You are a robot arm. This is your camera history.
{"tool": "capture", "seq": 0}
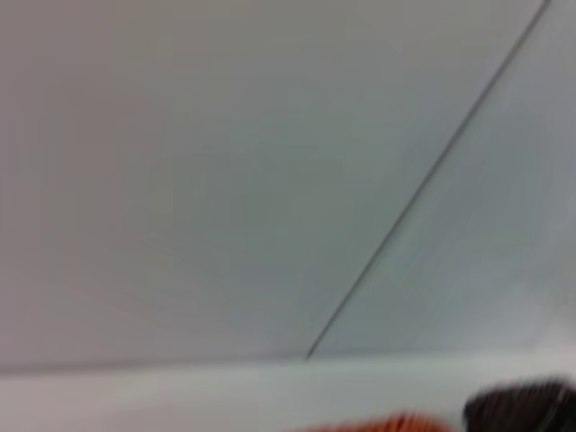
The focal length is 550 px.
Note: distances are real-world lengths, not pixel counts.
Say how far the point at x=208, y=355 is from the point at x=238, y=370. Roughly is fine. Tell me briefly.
Straight line: 4 centimetres.
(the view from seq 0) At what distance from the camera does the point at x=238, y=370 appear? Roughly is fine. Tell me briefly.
I'd estimate 50 centimetres.
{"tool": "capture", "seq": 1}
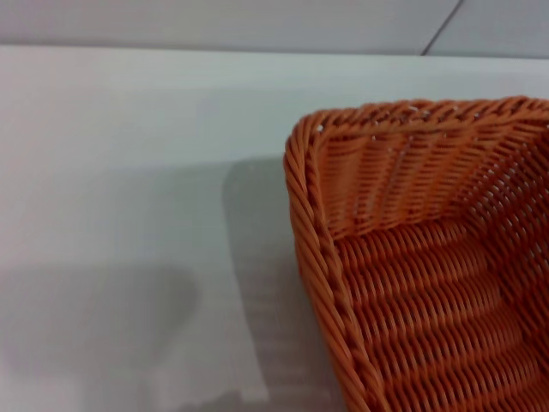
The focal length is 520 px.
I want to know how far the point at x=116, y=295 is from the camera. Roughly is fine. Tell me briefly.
Approximately 32 centimetres.
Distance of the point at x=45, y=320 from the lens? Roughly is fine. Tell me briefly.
30 centimetres or so.
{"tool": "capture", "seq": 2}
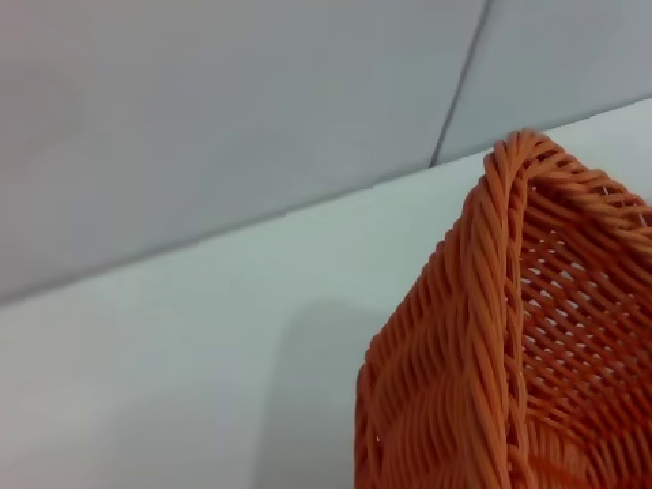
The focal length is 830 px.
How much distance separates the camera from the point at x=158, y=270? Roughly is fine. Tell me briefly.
Estimated at 46 centimetres.
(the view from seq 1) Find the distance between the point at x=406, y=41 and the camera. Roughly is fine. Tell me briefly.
The camera is 45 centimetres from the point at x=406, y=41.
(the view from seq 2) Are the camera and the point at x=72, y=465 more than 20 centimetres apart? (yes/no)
yes
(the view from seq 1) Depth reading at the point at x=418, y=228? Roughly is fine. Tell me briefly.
Close to 39 centimetres.
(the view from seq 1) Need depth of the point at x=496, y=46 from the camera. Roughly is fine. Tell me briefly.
The camera is 49 centimetres from the point at x=496, y=46.
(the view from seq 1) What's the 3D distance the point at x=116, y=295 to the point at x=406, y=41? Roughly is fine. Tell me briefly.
Best guess: 31 centimetres.
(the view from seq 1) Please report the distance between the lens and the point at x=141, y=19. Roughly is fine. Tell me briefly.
Roughly 37 centimetres.
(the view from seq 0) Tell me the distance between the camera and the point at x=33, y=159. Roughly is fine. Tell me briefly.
30 centimetres or so.
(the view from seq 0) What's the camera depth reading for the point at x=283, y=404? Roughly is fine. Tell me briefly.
Approximately 48 centimetres.
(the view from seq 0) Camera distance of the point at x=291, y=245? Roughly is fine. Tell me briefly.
Depth: 42 centimetres.
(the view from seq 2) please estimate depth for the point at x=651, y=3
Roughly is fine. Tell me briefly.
The point at x=651, y=3 sits about 52 centimetres away.
